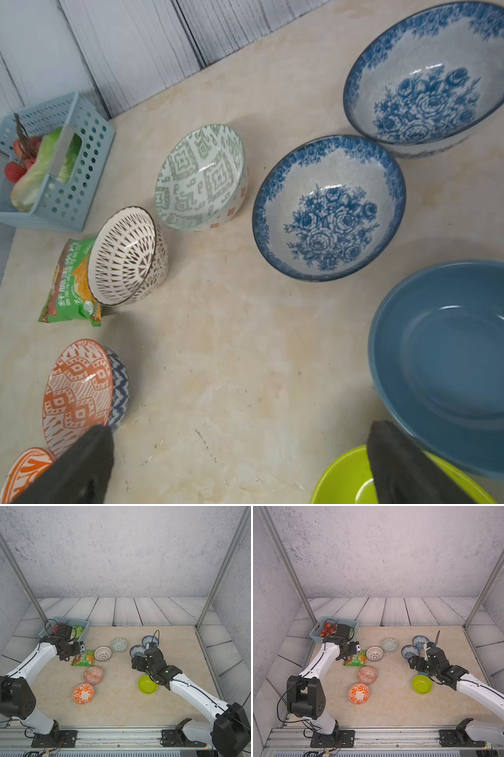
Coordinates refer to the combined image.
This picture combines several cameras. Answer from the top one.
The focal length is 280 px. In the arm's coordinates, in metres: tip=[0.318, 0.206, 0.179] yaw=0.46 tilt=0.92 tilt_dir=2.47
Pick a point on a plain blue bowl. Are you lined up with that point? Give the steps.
Plain blue bowl: pixel (491, 370)
Where the gripper would land, going straight down: (336, 392)
Error right in the image ≈ 0.102 m
Error up in the image ≈ 0.017 m
Image right, in the arm's axes = (cos(yaw), sin(yaw)) = (cos(0.46), sin(0.46)) = (0.896, 0.444)
Image up, in the arm's axes = (-sin(yaw), cos(yaw)) = (-0.444, 0.896)
Move = error right × image right + error up × image up = 0.102 × (0.896, 0.444) + 0.017 × (-0.444, 0.896) = (0.084, 0.061) m
Goal = tip + move = (0.318, 0.206) + (0.084, 0.061) = (0.402, 0.267) m
Distance to move = √(0.084² + 0.061²) = 0.104 m
Lined up (within 0.02 m)? 0.104 ≥ 0.02, so no
